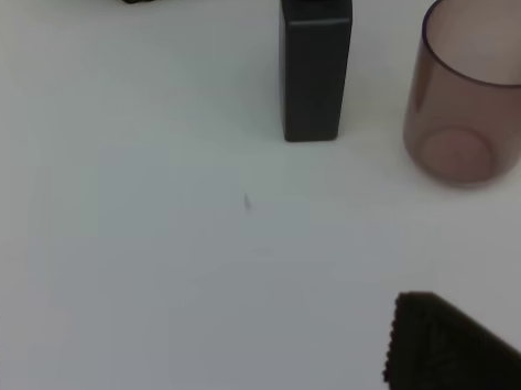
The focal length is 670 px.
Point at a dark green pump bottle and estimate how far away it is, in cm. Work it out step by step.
Pixel: (317, 62)
Edges: (282, 13), (351, 13)
Size in pixels = 351 - 282 = 69 px
Real size ≈ 3.5 cm
Distance from the camera = focal length * real size / size in pixels = 670 * 3.5 / 69 = 34.0 cm
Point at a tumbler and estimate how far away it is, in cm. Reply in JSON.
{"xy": [466, 87], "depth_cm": 31.5}
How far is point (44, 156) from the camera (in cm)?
44.1
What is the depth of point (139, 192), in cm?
41.7
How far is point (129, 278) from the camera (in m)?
0.39
